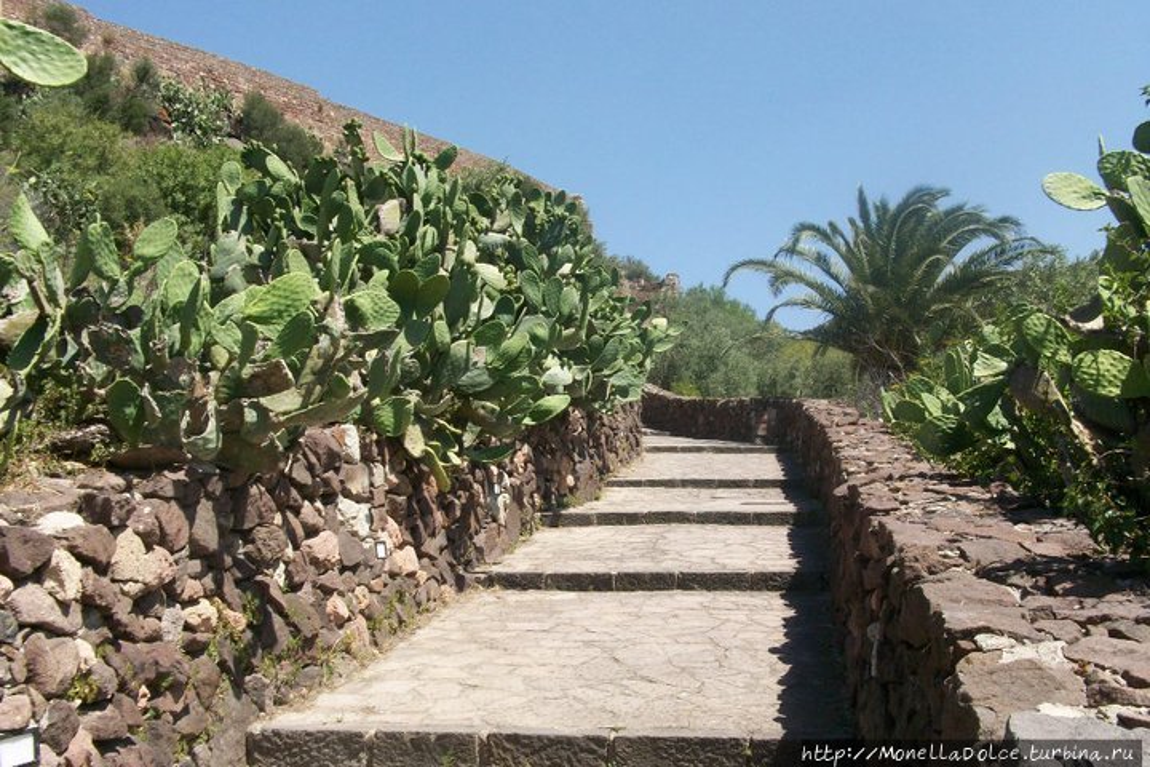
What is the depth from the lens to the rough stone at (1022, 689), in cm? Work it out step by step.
Opposite edges: (945, 695), (1085, 696)
True size across the line of sight ≈ 30.4 cm
Apparent size = √((1085 − 945)² + (696 − 695)²) = 140 px
Focal length ≈ 1120 px
Depth = focal length × true size ÷ apparent size = 1120 × 30.4 ÷ 140 = 243.2 cm
